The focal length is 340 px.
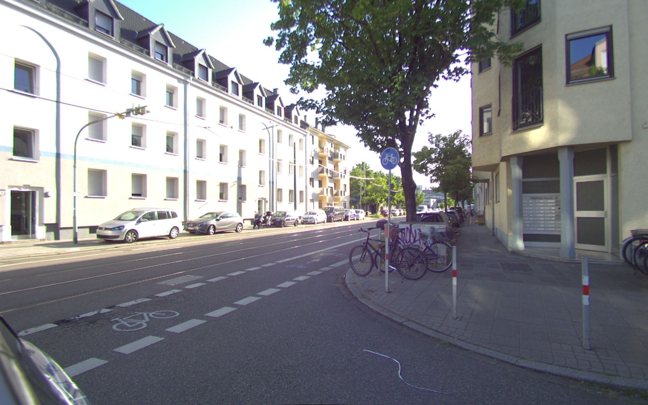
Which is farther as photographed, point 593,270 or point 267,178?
point 267,178

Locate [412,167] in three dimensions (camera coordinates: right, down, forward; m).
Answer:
(2.64, -0.91, 9.48)

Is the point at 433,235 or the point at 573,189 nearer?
the point at 433,235

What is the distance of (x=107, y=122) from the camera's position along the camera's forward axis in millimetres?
19081

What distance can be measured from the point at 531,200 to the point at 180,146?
21.4 m

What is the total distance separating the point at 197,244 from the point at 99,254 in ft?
11.9

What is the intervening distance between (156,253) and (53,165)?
9.74 metres

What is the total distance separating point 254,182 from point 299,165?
10182 millimetres

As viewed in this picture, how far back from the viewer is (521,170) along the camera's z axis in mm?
9995

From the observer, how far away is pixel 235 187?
29.3m

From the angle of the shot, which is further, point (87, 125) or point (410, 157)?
point (87, 125)

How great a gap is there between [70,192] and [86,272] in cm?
1183

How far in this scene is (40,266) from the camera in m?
9.02

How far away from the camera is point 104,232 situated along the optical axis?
15.8 meters

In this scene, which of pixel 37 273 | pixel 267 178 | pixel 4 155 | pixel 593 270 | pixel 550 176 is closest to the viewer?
pixel 593 270

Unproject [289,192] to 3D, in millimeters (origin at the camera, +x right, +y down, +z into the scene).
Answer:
(-3366, -1030, 38892)

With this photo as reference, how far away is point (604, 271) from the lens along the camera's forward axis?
6862mm

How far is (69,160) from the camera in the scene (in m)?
17.2

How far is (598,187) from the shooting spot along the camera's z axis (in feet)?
32.3

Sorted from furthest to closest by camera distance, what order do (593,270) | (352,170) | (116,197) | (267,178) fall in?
(352,170) → (267,178) → (116,197) → (593,270)

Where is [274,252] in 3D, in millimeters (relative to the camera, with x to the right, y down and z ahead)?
(-1487, 1664, 11237)

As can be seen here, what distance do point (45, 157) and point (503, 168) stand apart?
66.7ft

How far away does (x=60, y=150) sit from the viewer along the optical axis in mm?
16843
